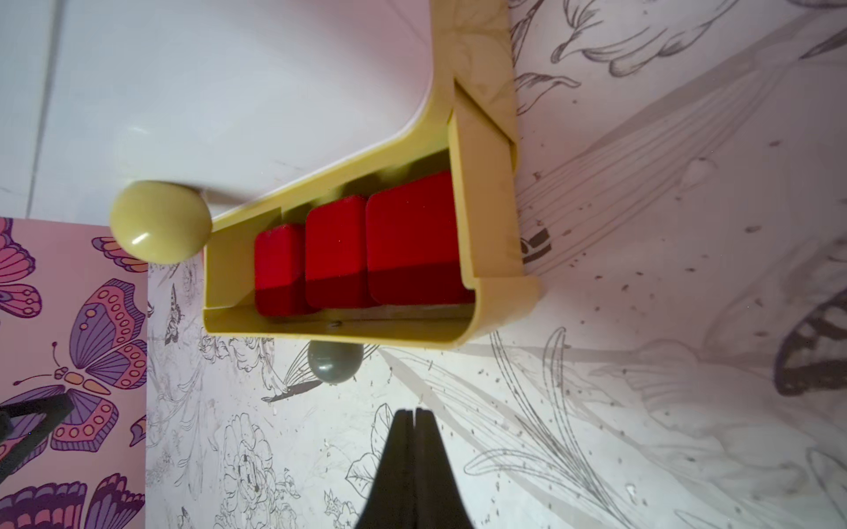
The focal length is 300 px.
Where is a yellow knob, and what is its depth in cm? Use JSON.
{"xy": [160, 219], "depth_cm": 10.2}
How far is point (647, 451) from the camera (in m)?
0.108
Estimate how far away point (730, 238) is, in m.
0.097
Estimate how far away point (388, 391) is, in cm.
18.2
